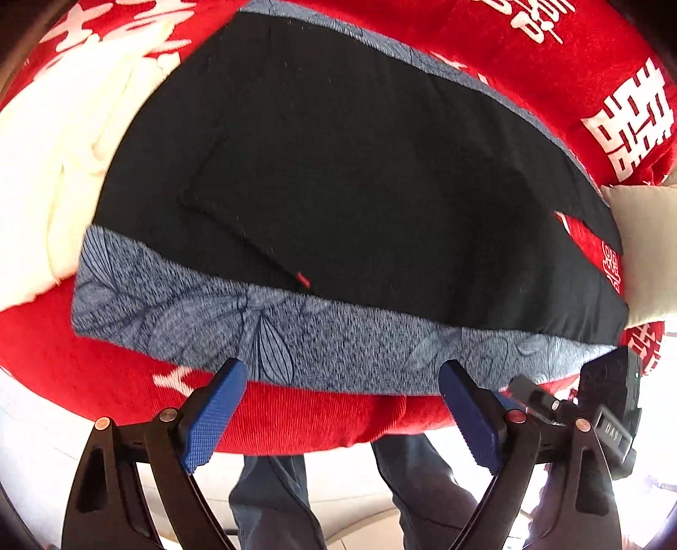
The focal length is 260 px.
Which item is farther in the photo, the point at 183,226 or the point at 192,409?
the point at 183,226

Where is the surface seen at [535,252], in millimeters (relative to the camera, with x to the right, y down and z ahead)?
(132, -24, 140)

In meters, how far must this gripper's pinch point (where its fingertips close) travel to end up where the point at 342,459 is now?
0.67

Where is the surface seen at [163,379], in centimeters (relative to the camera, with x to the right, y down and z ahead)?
(-10.7, 5.5, 12.6)

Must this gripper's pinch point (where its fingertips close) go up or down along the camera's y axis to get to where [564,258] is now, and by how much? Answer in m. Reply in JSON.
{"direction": "up", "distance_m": 0.057}

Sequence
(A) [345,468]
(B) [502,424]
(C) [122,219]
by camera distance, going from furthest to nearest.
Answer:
(A) [345,468], (C) [122,219], (B) [502,424]

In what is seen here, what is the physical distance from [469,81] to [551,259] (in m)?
0.25

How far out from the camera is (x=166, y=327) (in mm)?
127

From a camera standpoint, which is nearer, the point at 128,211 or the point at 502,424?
the point at 502,424

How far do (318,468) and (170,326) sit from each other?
68.4cm

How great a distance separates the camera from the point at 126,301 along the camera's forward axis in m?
0.12

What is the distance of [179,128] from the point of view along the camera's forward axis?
0.13m

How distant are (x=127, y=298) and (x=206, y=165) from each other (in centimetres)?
9.6

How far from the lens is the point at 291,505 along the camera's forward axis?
24.7 cm

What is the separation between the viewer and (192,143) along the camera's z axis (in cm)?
13.7

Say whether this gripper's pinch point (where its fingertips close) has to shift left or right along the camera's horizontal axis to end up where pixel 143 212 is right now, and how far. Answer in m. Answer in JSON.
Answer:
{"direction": "left", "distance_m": 0.121}

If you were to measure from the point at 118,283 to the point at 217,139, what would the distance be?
0.11 metres

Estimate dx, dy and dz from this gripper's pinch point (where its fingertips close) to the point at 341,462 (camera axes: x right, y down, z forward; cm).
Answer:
(0.6, 46.0, 50.1)

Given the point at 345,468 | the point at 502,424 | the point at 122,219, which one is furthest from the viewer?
the point at 345,468

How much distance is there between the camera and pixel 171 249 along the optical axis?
12.8cm

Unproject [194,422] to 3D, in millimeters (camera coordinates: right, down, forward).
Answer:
(-46, 42, 66)

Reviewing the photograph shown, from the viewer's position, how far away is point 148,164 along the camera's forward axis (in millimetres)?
126

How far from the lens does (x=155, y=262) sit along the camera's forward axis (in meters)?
0.12

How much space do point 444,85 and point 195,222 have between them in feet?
0.93

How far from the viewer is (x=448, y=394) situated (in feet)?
0.32

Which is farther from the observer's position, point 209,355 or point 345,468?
point 345,468
